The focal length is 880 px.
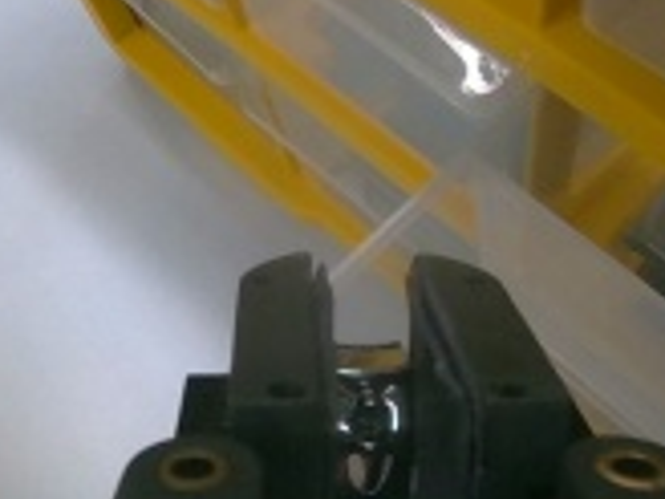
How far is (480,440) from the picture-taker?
0.076 metres

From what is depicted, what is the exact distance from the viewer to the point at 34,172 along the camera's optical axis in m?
0.426

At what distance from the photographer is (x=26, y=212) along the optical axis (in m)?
0.416

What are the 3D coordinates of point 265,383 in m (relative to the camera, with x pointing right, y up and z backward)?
(-0.006, -0.012, -0.079)

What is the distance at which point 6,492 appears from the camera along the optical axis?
0.361 meters

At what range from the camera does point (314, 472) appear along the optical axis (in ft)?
0.255

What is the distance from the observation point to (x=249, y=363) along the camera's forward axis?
0.273 ft

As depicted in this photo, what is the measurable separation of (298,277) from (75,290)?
31.1cm

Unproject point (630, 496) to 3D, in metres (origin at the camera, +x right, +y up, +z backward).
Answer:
(0.023, -0.019, -0.068)

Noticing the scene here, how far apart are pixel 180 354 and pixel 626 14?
0.270m

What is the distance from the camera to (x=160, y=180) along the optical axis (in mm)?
411

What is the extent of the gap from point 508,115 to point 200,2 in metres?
0.153

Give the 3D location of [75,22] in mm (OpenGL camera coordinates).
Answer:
(-136, 120, -461)

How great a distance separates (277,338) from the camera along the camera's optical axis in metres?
0.088

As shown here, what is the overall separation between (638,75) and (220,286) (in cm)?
26.1

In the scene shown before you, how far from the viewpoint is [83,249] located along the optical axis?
0.403 metres

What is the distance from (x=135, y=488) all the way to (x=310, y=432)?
0.017 metres
